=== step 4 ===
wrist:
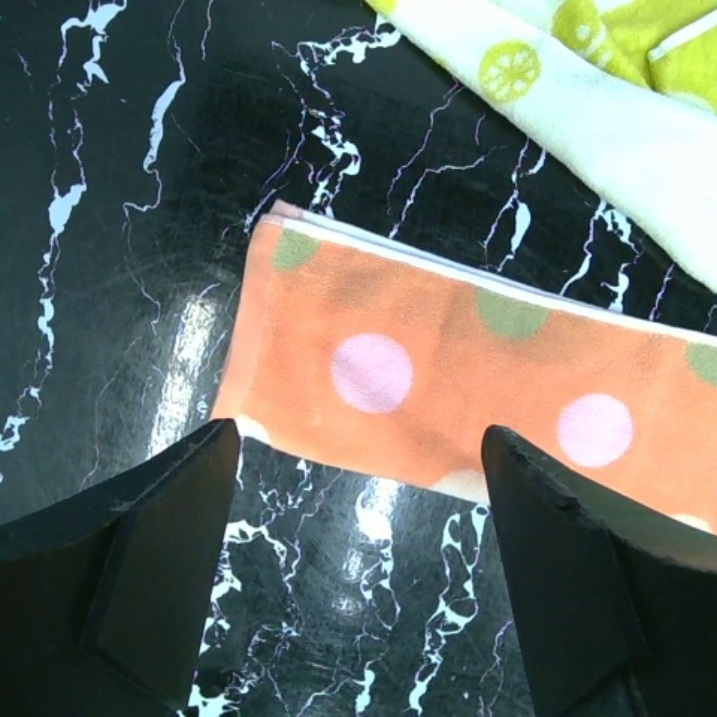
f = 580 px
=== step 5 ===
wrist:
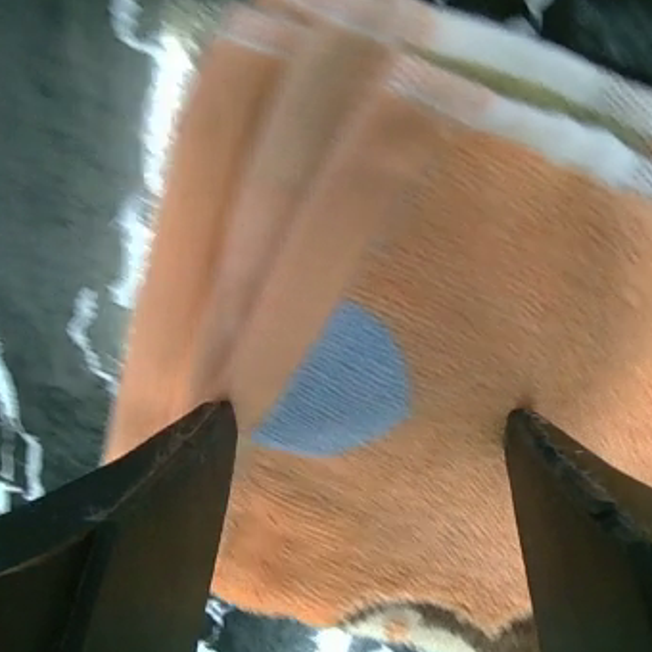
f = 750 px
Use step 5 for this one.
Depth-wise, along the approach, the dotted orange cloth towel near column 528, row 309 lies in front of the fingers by 1.3 centimetres.
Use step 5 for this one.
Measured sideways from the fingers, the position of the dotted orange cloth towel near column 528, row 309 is 3.0 centimetres right.
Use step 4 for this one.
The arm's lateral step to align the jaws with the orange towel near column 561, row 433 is 11.2 centimetres right.
